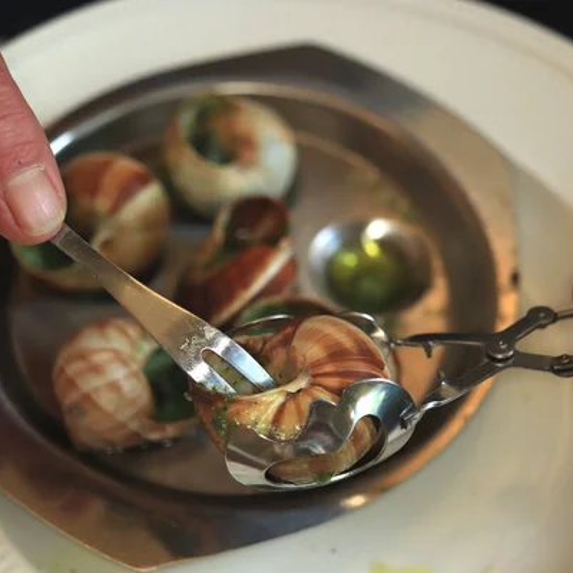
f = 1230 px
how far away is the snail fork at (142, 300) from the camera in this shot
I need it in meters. 0.268m
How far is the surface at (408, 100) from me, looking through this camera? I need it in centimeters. 35.3cm
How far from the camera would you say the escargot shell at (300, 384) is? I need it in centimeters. 26.0cm
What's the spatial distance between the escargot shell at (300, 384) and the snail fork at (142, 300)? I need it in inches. 1.5in
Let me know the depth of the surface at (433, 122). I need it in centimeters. 34.8cm
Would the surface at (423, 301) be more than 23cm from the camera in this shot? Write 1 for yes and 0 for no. 1
